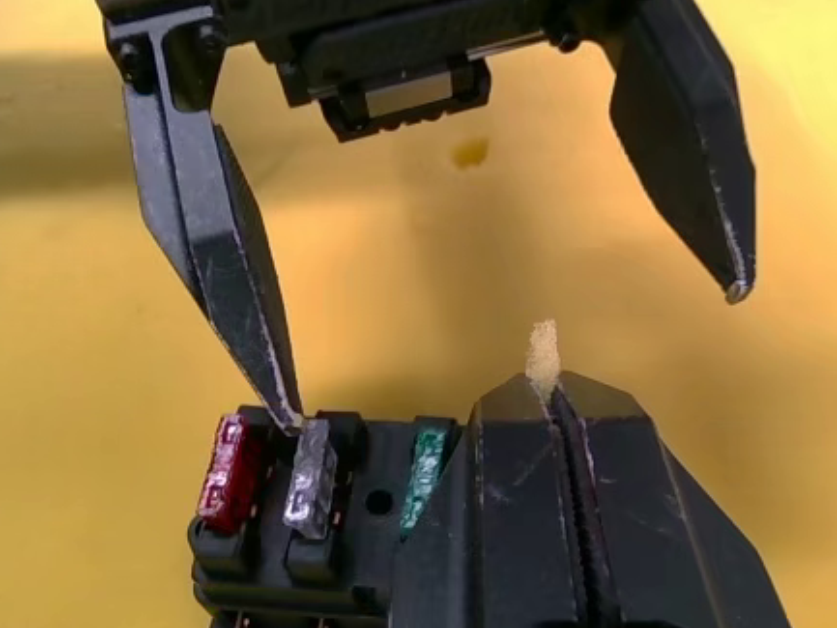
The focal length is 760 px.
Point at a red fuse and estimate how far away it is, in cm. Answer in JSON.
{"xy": [227, 503], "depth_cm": 12.7}
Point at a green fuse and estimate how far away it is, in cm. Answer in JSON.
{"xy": [432, 441], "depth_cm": 13.6}
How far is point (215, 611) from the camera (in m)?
0.138
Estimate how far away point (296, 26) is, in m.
0.141
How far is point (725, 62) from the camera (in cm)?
12.9
